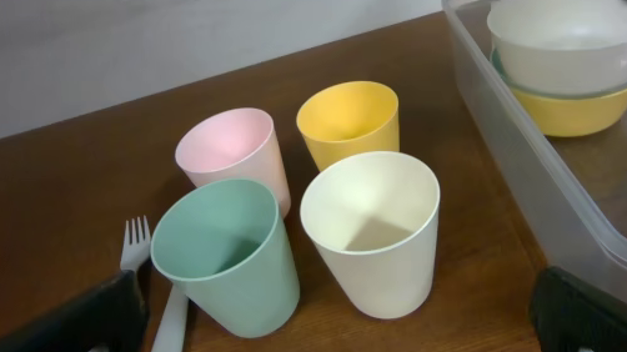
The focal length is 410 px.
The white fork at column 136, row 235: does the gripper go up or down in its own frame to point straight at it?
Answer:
down
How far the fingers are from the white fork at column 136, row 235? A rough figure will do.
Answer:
about 33cm
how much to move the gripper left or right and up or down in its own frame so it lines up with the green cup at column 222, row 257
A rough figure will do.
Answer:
left 9cm, then down 13cm
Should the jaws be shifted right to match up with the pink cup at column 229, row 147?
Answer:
nope
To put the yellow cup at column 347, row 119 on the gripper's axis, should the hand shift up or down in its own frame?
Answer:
down
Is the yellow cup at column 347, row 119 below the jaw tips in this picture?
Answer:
nope
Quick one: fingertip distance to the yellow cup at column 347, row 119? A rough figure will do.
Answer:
about 25cm
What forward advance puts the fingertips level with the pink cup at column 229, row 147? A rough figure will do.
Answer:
about 23cm
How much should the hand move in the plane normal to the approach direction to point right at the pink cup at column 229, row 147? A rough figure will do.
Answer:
left 10cm, then down 8cm
